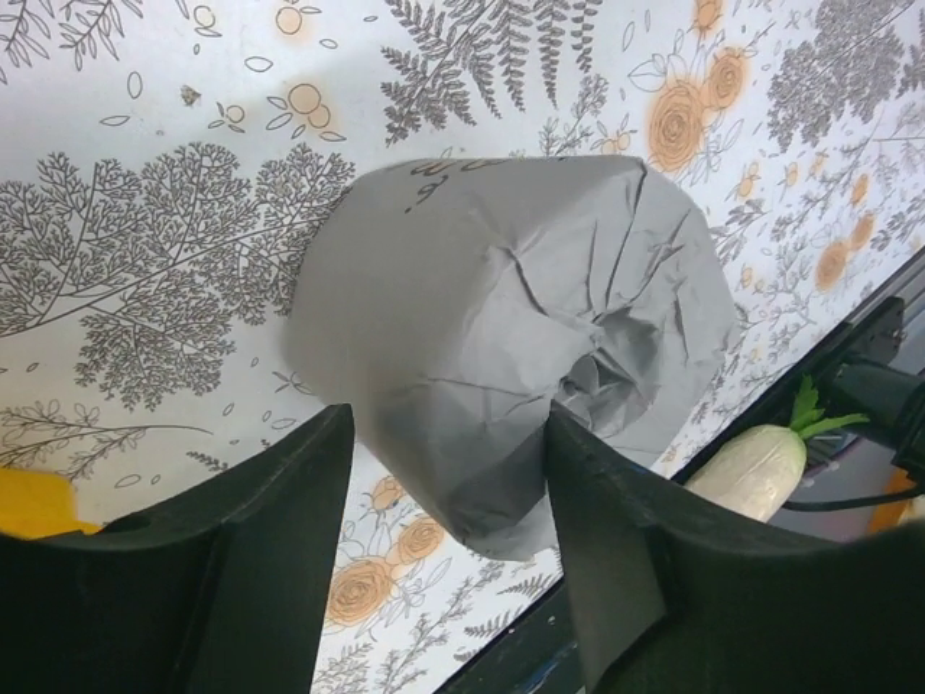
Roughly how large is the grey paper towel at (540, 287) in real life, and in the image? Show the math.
Physical size ≈ 10.3 cm
Opposite edges: (370, 447), (660, 175)
Apparent size = √((660 - 370)² + (447 - 175)²) = 398 px
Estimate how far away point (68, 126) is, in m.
0.166
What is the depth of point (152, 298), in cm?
19.3
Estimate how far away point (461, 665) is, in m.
0.355
